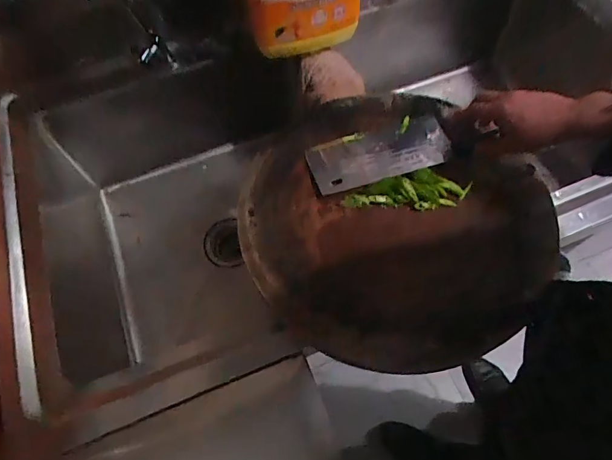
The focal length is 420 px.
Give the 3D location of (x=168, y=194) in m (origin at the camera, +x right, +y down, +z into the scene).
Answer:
(-0.316, -0.082, 0.970)

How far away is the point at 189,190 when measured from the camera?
978 millimetres

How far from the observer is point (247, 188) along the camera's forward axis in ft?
2.301

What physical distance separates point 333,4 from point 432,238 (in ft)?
1.447

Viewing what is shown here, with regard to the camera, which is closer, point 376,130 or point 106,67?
point 376,130

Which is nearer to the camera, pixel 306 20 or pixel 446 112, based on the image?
pixel 446 112

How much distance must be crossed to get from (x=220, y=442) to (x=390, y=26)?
0.861m

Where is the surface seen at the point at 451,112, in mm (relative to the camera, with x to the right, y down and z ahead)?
(220, -177, 633)

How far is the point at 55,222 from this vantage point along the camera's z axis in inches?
32.30

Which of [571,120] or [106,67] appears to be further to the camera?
[106,67]

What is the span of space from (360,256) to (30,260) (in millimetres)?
575

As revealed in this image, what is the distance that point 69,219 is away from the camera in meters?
0.848

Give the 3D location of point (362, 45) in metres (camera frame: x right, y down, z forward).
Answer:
(0.120, -0.394, 0.895)

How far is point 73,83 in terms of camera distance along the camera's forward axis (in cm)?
85.4

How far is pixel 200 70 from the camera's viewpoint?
79.0 cm

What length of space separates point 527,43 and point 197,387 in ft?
3.505

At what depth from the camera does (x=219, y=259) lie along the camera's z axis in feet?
2.834

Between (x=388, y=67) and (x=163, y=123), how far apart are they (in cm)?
54.0

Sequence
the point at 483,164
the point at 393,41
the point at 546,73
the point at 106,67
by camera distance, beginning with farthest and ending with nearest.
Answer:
the point at 546,73 → the point at 393,41 → the point at 106,67 → the point at 483,164

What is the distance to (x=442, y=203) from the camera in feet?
1.904

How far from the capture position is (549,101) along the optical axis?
503 mm

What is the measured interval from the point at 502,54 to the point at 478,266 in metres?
0.732

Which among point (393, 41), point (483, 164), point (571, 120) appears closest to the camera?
point (571, 120)
